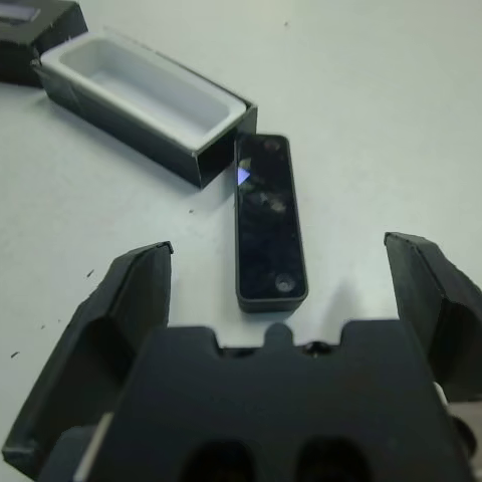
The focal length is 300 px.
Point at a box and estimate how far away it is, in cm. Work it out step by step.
Pixel: (131, 90)
Edges: (59, 46), (233, 150)
Apparent size = sqrt((233 - 59)**2 + (150 - 46)**2) = 203 px
Real size ~ 10.2 cm
Distance = focal length * real size / apparent size = 300 * 10.2 / 203 = 15.1 cm
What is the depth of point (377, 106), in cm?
19.8
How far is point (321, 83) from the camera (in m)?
0.20
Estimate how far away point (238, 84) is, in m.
0.19
